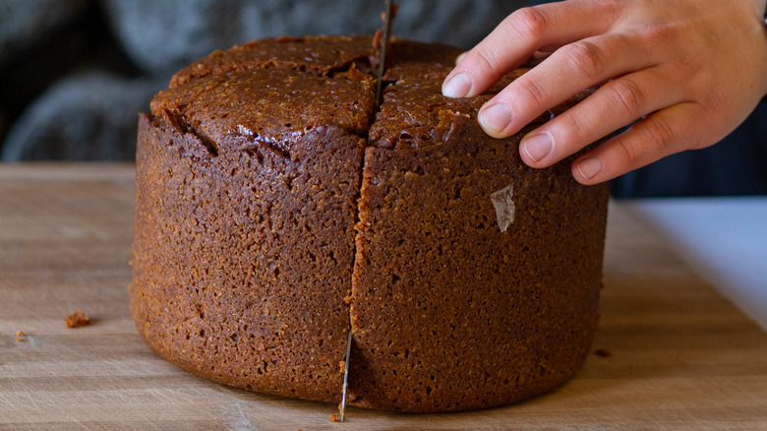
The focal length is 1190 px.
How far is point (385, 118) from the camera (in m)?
0.49
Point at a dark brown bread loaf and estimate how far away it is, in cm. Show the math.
Location: (355, 233)
Opposite edges: (139, 162), (595, 308)
Size in the image = sqrt((595 - 139)**2 + (308 - 162)**2) = 479 px
Real size ~ 20.2 cm
Depth = focal length * real size / size in the image = 1190 * 20.2 / 479 = 50.2 cm
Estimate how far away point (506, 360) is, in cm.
51.8
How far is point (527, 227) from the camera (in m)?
0.50
